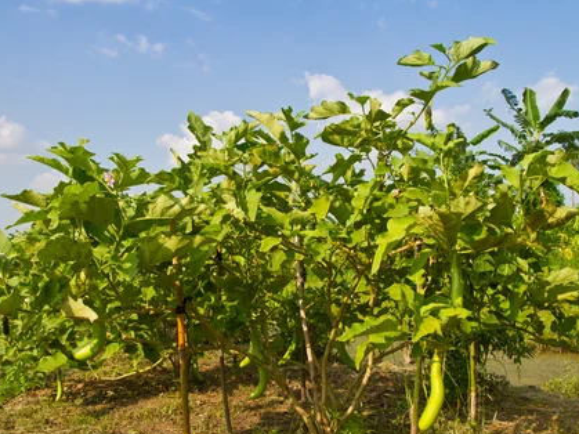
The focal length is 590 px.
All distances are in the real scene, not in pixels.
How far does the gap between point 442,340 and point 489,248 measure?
376 millimetres

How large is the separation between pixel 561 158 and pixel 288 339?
190 cm

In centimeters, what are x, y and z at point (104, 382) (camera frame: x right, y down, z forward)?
(-147, 131, 459)

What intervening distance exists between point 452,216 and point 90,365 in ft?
7.72

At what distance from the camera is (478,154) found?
7.69ft

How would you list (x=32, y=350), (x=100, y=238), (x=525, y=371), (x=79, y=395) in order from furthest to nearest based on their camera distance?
(x=525, y=371) > (x=79, y=395) > (x=32, y=350) > (x=100, y=238)

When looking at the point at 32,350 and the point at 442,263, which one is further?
the point at 32,350

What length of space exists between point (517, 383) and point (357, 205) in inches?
154

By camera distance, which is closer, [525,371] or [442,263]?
[442,263]

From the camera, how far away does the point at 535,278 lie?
218cm

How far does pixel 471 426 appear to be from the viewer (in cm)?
294

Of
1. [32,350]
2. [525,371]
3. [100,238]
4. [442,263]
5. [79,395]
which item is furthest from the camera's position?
[525,371]

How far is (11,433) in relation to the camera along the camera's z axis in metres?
3.41

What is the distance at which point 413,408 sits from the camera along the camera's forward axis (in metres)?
2.30

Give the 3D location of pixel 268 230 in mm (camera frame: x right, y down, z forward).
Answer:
(-76, 48, 2145)

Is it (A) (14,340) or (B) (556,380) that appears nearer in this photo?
(A) (14,340)

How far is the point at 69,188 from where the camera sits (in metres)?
1.57

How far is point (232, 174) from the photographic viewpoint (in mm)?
2366

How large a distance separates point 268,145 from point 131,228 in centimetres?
68

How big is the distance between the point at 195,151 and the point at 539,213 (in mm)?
1448

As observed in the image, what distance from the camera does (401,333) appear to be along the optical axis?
5.74 ft

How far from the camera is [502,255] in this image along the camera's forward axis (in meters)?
1.90

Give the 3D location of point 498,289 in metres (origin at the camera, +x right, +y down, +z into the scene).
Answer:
(0.78, 0.27, 2.22)
